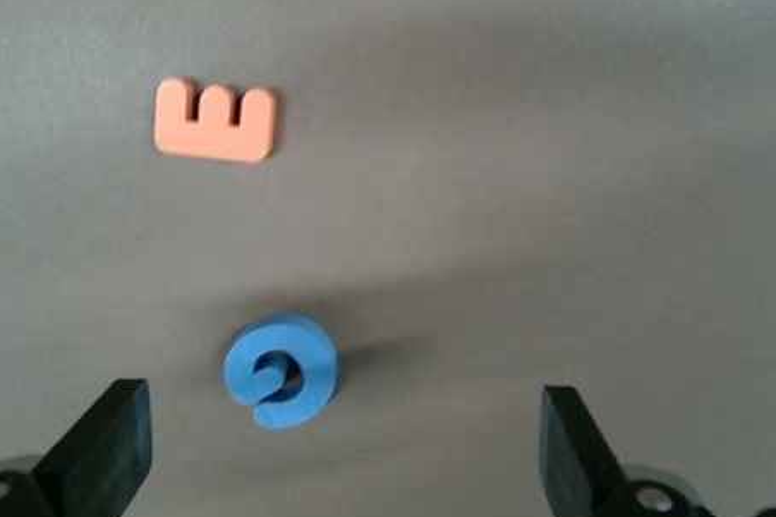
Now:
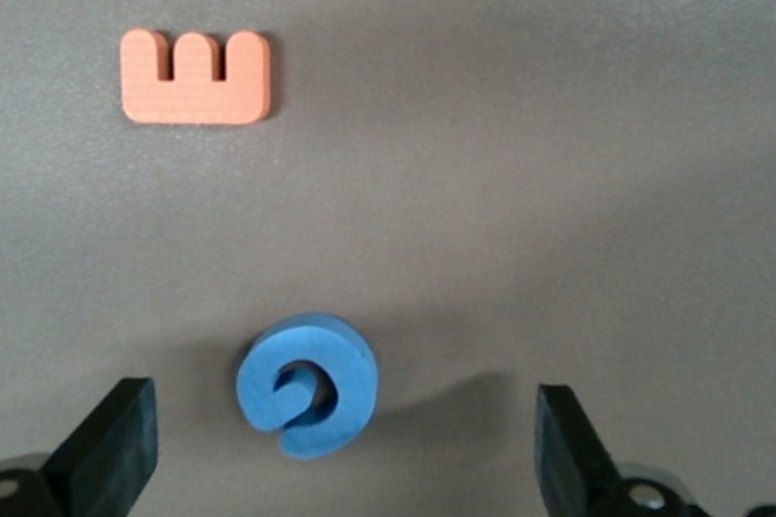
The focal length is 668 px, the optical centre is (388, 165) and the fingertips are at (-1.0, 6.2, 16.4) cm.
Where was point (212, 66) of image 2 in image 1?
[229, 112]
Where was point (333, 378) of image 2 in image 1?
[301, 366]
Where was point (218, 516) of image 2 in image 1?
[199, 469]
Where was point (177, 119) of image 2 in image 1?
[198, 153]
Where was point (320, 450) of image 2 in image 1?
[287, 422]
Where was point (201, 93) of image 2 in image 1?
[219, 134]
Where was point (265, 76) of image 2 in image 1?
[272, 123]
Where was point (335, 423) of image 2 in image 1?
[300, 402]
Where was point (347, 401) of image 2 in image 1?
[311, 385]
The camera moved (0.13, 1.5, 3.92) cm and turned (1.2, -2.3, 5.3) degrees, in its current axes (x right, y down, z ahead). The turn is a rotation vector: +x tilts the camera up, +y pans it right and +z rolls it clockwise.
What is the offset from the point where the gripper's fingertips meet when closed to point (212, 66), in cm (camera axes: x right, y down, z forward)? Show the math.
In image 1: (229, 112)
Lens distortion: small
Without the rotation = (229, 112) rotated by (-1.2, 2.3, -5.3) degrees = (254, 140)
Parallax in y = 140 − 66 = 74 px
Pixels from centre = 140 − 165 = -25 px
Depth = (focal length × move down − pixels from centre × move ahead) ÷ parallax = (668 × 1.5 − (-25) × 3.92) ÷ 74 = (1002 − (-98)) ÷ 74 = 1100 ÷ 74 = 14.9 cm
Right of the camera = (x − centre x) × depth ÷ focal length = (212 − 388) × 14.9 ÷ 668 = -3.9 cm
Down from the camera = (y − centre y) × depth ÷ focal length = (66 − 165) × 14.9 ÷ 668 = -2.2 cm
Offset = (right, down, depth) − fingertips = (-3.9, -2.2, 14.9) − (-1.0, 6.2, 16.4) = (-2.9, -8.4, -1.5) cm
Between the fingers? no
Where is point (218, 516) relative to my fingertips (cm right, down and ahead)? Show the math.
In image 1: (199, 469)
Lens distortion: small
Without the rotation = (199, 469) rotated by (-1.2, 2.3, -5.3) degrees = (255, 498)
Parallax in x = 255 − 218 = 37 px
Pixels from centre = 255 − 388 = -133 px
Depth = (focal length × move right − pixels from centre × move ahead) ÷ parallax = (668 × 0.13 − (-133) × 3.92) ÷ 37 = (86.84 − (-521.36)) ÷ 37 = 608.2 ÷ 37 = 16.4 cm
Right of the camera = (x − centre x) × depth ÷ focal length = (218 − 388) × 16.4 ÷ 668 = -4.2 cm
Down from the camera = (y − centre y) × depth ÷ focal length = (516 − 165) × 16.4 ÷ 668 = 8.6 cm
Offset = (right, down, depth) − fingertips = (-4.2, 8.6, 16.4) − (-1.0, 6.2, 16.4) = (-3.2, 2.4, 0.0) cm
Between the fingers? no
